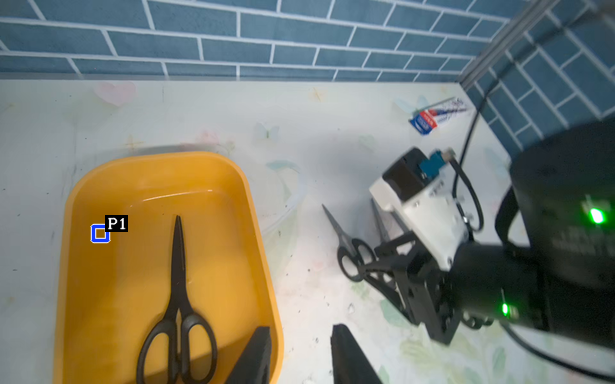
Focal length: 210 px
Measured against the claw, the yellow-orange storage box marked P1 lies left.
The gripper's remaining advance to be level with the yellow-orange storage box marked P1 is 0.13 m.
